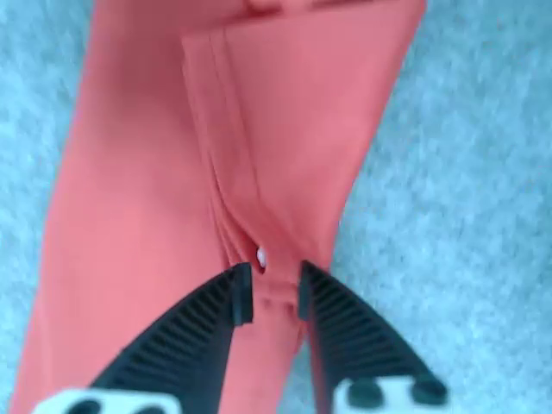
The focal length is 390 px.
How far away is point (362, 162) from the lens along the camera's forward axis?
176 mm

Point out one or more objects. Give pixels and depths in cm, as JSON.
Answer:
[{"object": "red shirt", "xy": [285, 129], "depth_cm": 16.7}]

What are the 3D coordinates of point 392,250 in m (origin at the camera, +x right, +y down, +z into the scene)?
(0.059, 0.021, 0.197)

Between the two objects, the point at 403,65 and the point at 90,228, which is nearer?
the point at 403,65

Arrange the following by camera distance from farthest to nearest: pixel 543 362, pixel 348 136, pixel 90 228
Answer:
pixel 543 362 > pixel 90 228 > pixel 348 136

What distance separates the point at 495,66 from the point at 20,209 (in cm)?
23.6

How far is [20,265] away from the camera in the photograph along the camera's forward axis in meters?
0.21

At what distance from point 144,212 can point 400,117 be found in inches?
4.97

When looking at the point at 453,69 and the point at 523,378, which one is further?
the point at 523,378

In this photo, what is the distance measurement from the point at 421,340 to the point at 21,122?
231mm

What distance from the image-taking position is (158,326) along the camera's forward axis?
0.322 feet

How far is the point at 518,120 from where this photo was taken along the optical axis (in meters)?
0.17

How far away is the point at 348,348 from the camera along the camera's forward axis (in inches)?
3.56

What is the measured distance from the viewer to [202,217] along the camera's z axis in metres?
0.18

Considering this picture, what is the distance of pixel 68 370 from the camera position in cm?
21.3

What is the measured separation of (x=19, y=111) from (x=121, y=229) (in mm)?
74

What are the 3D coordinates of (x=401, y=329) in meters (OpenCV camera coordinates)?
(0.068, 0.065, 0.210)

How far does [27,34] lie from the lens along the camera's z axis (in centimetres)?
17.5
